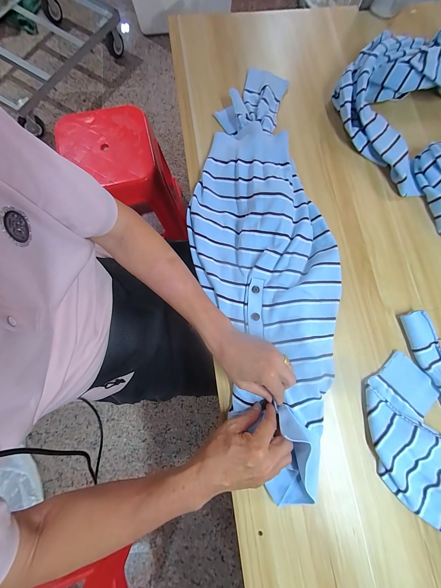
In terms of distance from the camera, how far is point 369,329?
0.41 m

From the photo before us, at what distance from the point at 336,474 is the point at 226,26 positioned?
3.309 ft

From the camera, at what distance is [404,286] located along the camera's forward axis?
43.2cm

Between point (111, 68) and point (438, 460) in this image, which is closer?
point (438, 460)

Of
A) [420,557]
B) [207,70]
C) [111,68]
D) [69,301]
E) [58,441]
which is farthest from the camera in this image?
[111,68]

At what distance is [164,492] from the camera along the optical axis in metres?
0.28

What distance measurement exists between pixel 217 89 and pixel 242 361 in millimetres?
615

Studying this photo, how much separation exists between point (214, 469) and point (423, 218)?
0.60 m

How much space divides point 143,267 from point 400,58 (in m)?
0.67

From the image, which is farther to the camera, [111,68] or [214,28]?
[111,68]

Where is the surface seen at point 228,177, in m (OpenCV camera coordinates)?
(0.017, -0.233, 0.437)

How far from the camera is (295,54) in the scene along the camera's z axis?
58.6 cm

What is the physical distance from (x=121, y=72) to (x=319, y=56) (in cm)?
131.7

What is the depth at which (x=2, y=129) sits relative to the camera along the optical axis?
0.614 ft

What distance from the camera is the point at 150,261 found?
1.044ft

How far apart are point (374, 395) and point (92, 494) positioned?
1.514 ft

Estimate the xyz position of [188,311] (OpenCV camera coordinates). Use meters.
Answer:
(-0.050, 0.028, 0.340)

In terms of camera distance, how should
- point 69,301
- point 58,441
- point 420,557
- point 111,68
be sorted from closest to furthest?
point 69,301, point 420,557, point 58,441, point 111,68

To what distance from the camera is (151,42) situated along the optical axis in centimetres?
137.5

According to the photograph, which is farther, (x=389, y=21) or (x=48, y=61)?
(x=48, y=61)

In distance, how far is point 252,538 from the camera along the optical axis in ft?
1.13

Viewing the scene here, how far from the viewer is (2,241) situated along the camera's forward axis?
0.649ft

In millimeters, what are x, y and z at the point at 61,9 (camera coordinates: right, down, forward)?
(-964, -1732, 1330)
